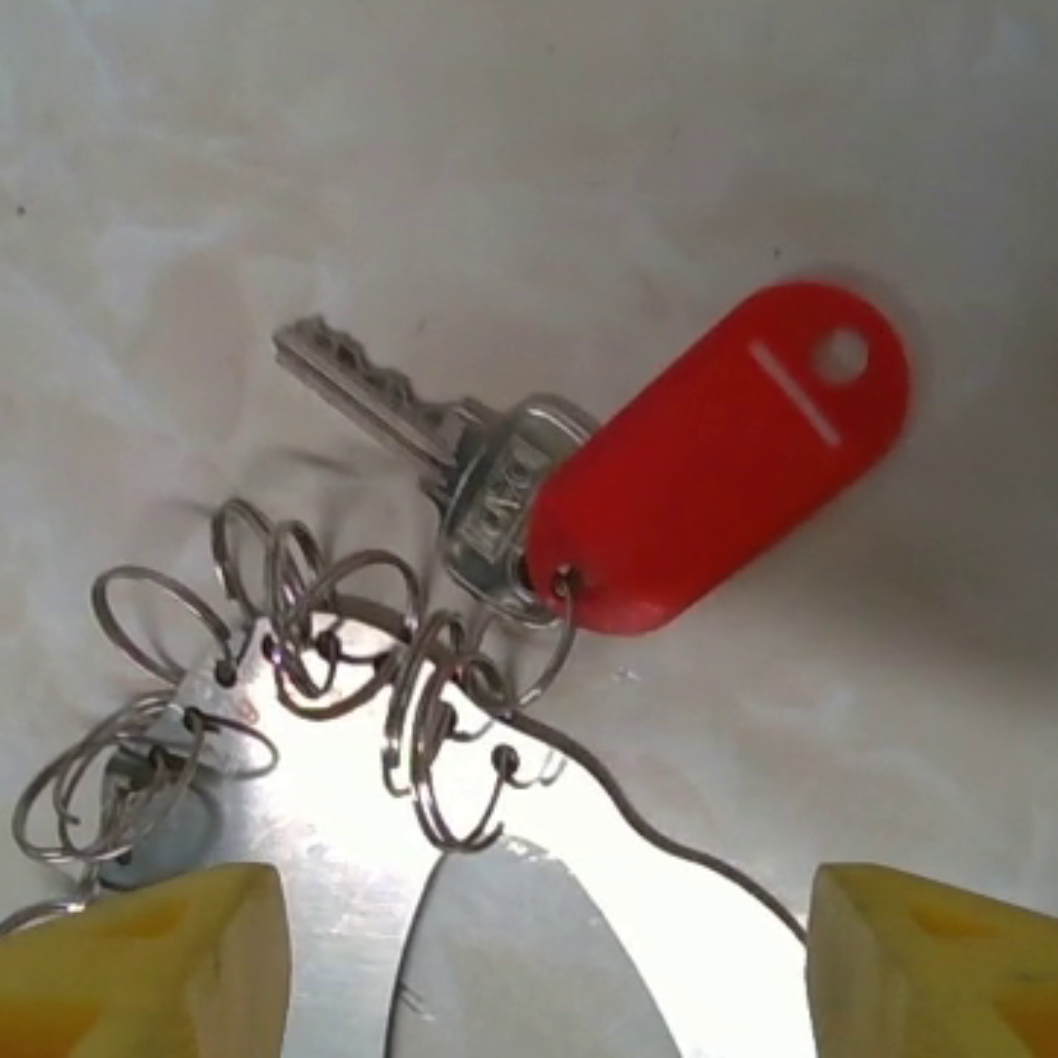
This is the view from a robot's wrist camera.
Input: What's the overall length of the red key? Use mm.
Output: Estimated 46 millimetres.
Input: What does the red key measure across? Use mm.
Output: About 22 millimetres.
